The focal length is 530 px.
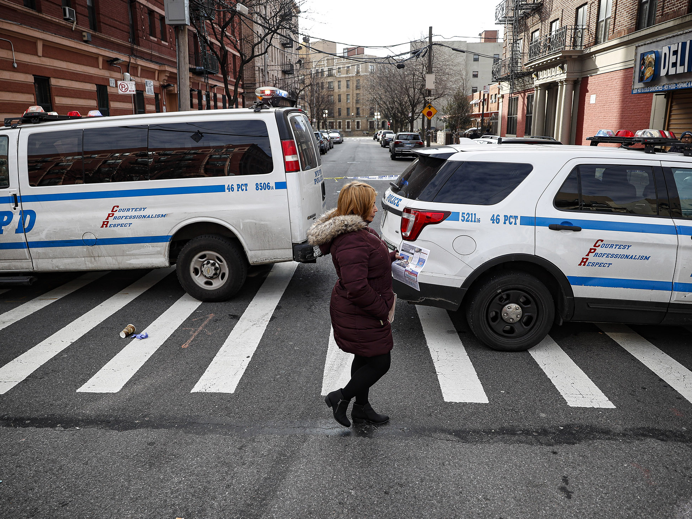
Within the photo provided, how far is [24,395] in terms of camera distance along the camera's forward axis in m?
4.50

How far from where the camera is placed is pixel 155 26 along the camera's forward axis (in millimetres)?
28189

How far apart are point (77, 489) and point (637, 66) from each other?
19080mm

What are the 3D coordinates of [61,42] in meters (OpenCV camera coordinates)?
(-10.05, -7.65, 18.74)

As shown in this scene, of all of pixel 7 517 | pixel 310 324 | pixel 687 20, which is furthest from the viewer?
pixel 687 20

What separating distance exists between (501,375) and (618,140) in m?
3.20

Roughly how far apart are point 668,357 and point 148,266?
19.6 ft

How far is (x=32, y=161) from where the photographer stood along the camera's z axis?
6624mm

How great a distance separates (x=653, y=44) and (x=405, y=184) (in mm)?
14665

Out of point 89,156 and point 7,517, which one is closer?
point 7,517

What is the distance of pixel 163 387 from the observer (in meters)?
4.63

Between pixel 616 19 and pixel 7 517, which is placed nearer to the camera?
pixel 7 517

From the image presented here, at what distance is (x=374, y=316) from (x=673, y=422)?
2491mm

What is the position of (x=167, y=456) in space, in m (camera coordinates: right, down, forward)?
(-1.21, 1.34, 3.60)

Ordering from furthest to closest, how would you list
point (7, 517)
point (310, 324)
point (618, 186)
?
point (310, 324) → point (618, 186) → point (7, 517)

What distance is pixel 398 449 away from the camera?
12.1 feet

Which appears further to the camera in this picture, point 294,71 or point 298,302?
point 294,71

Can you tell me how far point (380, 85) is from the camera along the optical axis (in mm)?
66585

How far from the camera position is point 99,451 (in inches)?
145

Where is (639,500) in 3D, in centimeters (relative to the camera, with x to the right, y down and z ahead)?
(173, 142, 318)

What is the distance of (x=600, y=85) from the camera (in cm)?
2351

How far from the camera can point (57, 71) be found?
18.8 m

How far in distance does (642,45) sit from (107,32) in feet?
66.5
